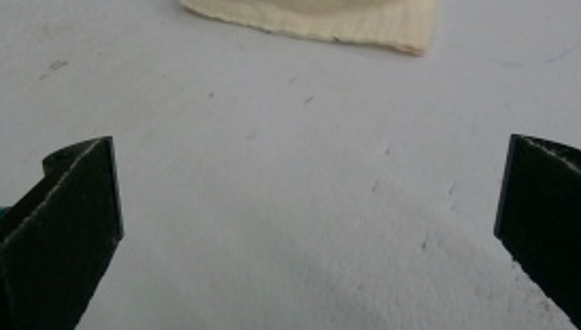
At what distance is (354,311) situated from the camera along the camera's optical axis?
5.86 inches

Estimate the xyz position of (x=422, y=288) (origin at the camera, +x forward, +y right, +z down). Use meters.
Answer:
(0.154, 0.042, 0.040)

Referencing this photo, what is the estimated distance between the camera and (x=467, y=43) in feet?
0.756

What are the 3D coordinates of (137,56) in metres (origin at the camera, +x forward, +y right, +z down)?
(0.225, -0.077, -0.054)

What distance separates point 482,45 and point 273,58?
0.335ft

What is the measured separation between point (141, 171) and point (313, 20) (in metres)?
0.120

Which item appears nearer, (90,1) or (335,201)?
(335,201)

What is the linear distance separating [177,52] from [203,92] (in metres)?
0.034

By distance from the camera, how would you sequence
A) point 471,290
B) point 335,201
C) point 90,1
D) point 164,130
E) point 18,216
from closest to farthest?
point 18,216 < point 471,290 < point 335,201 < point 164,130 < point 90,1

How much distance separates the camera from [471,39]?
23.3 cm

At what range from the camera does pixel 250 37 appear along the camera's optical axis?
0.234 metres

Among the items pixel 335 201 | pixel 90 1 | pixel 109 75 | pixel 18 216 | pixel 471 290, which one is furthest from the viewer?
pixel 90 1

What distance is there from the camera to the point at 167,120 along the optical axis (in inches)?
7.82

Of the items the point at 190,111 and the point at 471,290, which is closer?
the point at 471,290

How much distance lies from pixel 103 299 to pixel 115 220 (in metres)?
0.068

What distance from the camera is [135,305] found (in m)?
0.149

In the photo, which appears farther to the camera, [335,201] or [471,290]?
[335,201]

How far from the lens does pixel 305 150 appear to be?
0.189 meters

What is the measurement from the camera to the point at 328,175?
0.595 feet

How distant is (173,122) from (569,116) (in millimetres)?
168

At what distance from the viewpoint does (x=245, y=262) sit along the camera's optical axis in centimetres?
15.8

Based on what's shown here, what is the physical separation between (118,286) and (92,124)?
7.9 cm

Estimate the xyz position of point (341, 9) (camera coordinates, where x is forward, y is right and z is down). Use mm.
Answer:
(238, 26, -80)
